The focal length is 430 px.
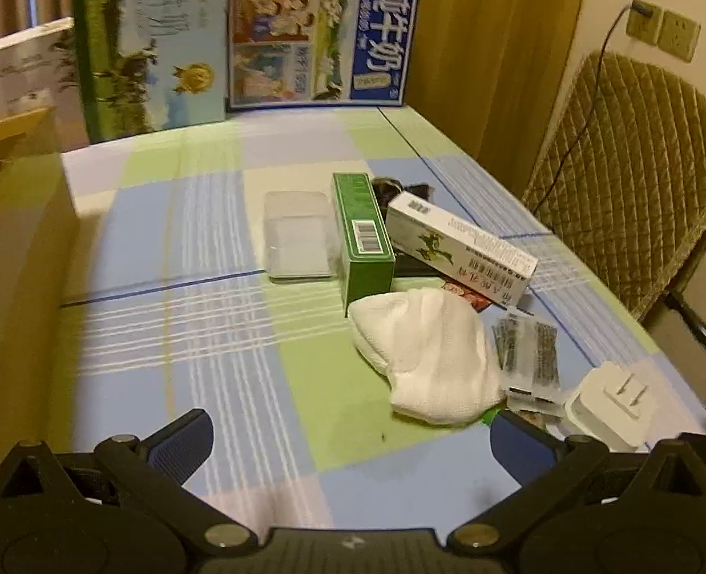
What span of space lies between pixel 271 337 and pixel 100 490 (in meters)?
0.214

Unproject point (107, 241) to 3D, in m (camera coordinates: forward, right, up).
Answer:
(0.349, -0.228, 0.045)

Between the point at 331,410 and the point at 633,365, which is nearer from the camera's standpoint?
the point at 331,410

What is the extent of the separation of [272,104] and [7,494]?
2.078ft

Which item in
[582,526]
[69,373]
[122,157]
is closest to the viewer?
[582,526]

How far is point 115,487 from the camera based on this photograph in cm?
7.2

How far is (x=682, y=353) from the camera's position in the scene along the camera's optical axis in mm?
686

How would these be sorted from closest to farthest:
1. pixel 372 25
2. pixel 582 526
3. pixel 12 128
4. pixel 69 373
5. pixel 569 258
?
pixel 582 526 < pixel 69 373 < pixel 12 128 < pixel 569 258 < pixel 372 25

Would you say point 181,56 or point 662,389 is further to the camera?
point 181,56

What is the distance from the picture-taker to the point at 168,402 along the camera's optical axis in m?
0.240

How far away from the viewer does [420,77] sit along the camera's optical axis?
2.439ft

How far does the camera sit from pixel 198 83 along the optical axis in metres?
0.510

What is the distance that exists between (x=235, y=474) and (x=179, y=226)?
0.247 meters

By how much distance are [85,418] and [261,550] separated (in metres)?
0.229

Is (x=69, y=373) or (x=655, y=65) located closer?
(x=69, y=373)

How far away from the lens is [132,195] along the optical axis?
1.341 feet

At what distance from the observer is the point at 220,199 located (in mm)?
411

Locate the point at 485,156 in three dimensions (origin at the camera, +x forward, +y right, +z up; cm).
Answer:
(94.0, 31.0, 30.9)

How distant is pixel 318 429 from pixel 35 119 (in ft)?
1.136

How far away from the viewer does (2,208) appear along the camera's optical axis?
7.37 inches

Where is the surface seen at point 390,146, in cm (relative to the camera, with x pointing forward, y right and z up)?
(54.1, 4.9, 18.6)

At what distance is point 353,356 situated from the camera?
28.4cm

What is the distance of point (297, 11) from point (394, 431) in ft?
1.837
